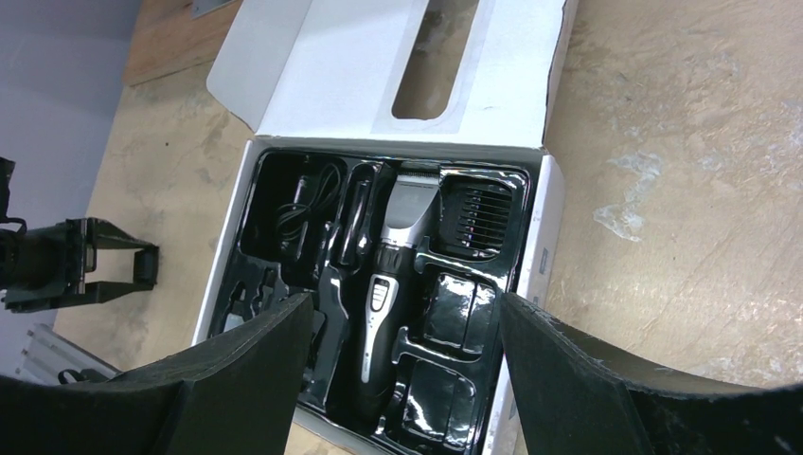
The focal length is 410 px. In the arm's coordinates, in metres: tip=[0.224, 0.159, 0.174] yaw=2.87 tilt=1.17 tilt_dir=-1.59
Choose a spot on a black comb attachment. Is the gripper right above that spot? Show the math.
Black comb attachment: pixel (478, 213)
Spot straight below the gripper: (526, 329)
Gap right in the picture ≈ -0.010 m
Gap up in the picture ≈ 0.070 m
Picture right, in the arm's axes = (cos(yaw), sin(yaw)) = (cos(2.87), sin(2.87)) = (-0.963, 0.268)
Picture up, in the arm's axes = (-sin(yaw), cos(yaw)) = (-0.268, -0.963)
Move = gap right × picture right + gap up × picture up = -0.010 × (-0.963, 0.268) + 0.070 × (-0.268, -0.963) = (-0.009, -0.070) m
Goal = tip + move = (0.224, 0.159) + (-0.009, -0.070) = (0.215, 0.089) m
Length of the move = √((-0.009)² + (-0.070)²) = 0.071 m
Lined up (within 0.02 m)? 0.071 ≥ 0.02, so no
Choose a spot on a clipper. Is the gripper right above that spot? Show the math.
Clipper: pixel (390, 270)
Spot straight below the gripper: (526, 329)
Gap right in the picture ≈ -0.077 m
Gap up in the picture ≈ 0.040 m
Picture right, in the arm's axes = (cos(yaw), sin(yaw)) = (cos(2.87), sin(2.87)) = (-0.963, 0.268)
Picture up, in the arm's axes = (-sin(yaw), cos(yaw)) = (-0.268, -0.963)
Move = gap right × picture right + gap up × picture up = -0.077 × (-0.963, 0.268) + 0.040 × (-0.268, -0.963) = (0.063, -0.059) m
Goal = tip + move = (0.224, 0.159) + (0.063, -0.059) = (0.287, 0.100) m
Length of the move = √(0.063² + (-0.059)²) = 0.086 m
Lined up (within 0.02 m)? 0.086 ≥ 0.02, so no
